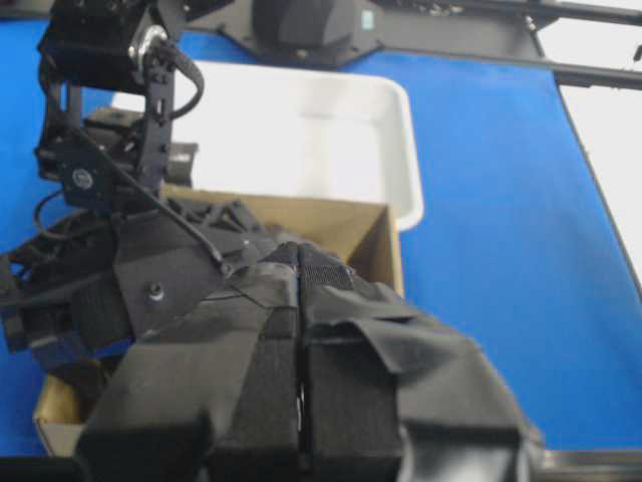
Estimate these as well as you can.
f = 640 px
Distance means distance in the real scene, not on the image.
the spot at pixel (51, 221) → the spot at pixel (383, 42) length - 45.7 cm
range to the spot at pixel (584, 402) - 48.3 cm
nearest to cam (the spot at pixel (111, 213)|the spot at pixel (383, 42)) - The spot at pixel (111, 213)
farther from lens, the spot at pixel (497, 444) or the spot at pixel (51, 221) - The spot at pixel (51, 221)
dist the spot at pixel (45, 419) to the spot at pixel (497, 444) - 34.6 cm
